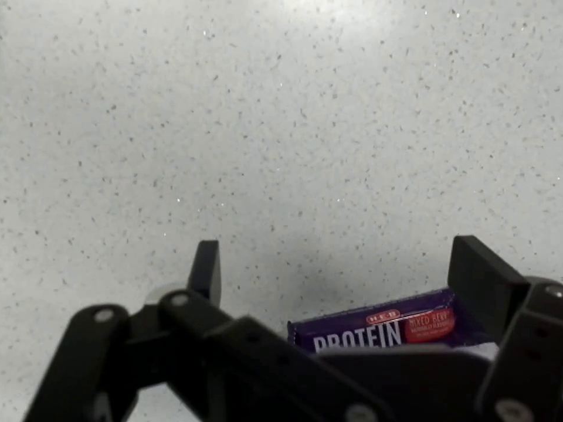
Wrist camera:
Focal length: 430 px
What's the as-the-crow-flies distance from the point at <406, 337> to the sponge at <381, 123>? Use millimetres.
not in the image
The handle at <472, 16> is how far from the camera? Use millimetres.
handle not visible
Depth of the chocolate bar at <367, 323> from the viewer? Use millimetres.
283
